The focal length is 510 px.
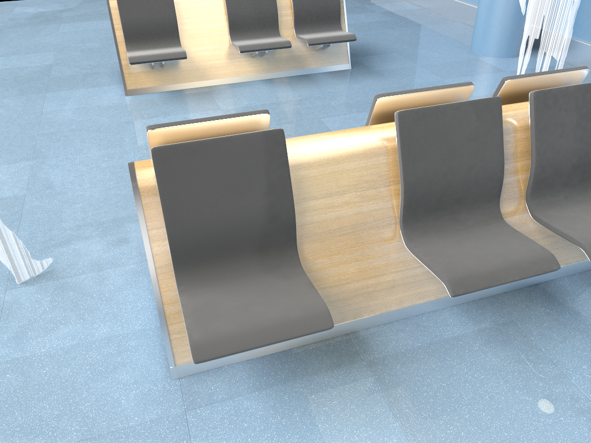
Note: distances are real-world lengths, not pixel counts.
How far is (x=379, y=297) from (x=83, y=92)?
3.85 meters

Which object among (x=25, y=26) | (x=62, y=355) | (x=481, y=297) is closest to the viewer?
(x=62, y=355)

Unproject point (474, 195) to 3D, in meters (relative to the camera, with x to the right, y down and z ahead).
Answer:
(0.78, -0.11, 2.24)

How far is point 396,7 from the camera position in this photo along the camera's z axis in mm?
7767

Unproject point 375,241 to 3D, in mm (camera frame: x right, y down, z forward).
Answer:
(344, 86, 2202)

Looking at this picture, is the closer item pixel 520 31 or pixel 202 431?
pixel 202 431

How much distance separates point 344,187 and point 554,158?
3.25 ft

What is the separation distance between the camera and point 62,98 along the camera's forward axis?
4.72m

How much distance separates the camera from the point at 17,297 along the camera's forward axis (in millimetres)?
2480

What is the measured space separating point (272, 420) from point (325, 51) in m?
4.16

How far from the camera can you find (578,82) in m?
2.54

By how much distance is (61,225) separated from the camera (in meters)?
2.99

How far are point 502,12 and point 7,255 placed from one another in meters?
5.15

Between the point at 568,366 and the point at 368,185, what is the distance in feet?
3.61

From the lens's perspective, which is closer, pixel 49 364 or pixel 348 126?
pixel 49 364

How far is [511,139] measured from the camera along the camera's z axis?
2297mm

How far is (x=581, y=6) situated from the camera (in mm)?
5155

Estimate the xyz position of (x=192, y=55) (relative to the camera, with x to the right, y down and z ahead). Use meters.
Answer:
(-0.98, -1.57, 4.86)

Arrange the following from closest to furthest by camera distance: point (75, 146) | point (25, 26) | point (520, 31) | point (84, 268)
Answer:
1. point (84, 268)
2. point (75, 146)
3. point (520, 31)
4. point (25, 26)

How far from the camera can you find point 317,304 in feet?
5.98

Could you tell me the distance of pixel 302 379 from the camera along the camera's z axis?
6.74 feet

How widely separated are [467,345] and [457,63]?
4073 millimetres

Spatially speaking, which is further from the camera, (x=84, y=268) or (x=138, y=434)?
(x=84, y=268)
